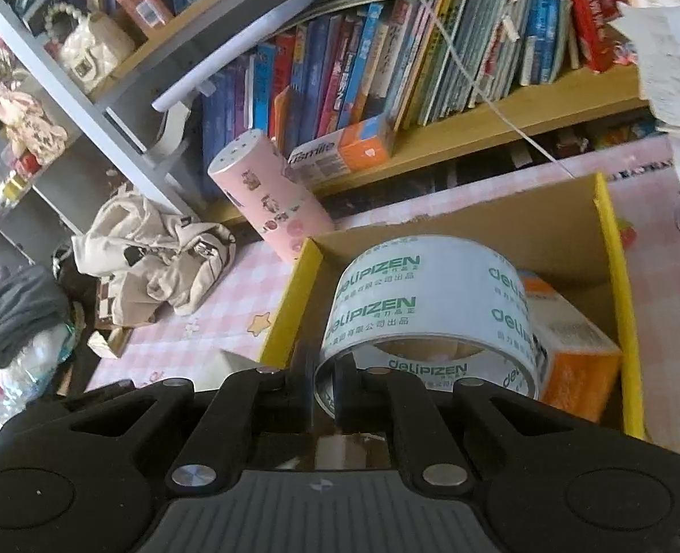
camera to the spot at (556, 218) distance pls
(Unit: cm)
26.7
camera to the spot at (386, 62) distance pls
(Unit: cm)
47.3
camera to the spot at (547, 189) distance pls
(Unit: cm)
25.3
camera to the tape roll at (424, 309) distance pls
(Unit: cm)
11.1
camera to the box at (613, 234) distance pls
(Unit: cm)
20.1
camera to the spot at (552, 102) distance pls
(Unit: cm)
41.8
